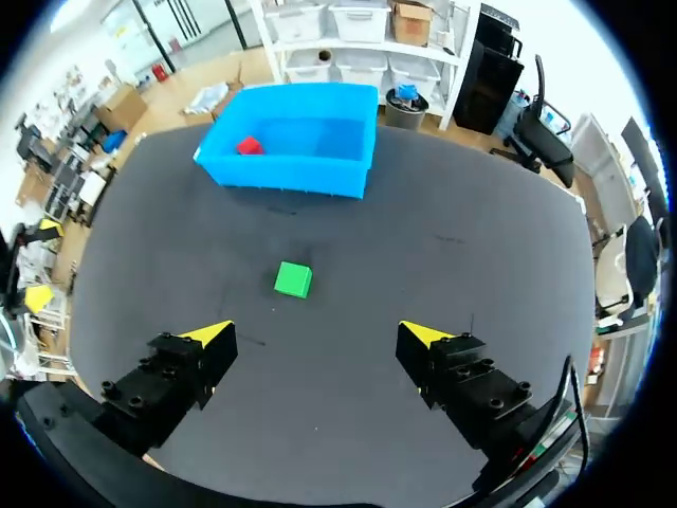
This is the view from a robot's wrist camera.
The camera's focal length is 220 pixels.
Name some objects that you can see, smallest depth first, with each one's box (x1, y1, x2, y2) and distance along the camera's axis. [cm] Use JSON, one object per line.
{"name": "green cube", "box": [274, 261, 312, 298], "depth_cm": 21.8}
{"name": "red cube", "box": [237, 137, 263, 155], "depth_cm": 28.7}
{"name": "blue plastic bin", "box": [194, 83, 379, 198], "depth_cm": 31.4}
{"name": "white storage bin", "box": [388, 53, 441, 103], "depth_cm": 95.0}
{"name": "white storage bin", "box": [335, 50, 387, 89], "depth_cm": 97.1}
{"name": "black trash can", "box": [385, 89, 429, 131], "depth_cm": 103.8}
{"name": "white storage bin", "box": [286, 50, 331, 83], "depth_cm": 106.7}
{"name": "cardboard box", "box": [181, 81, 243, 126], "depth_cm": 116.9}

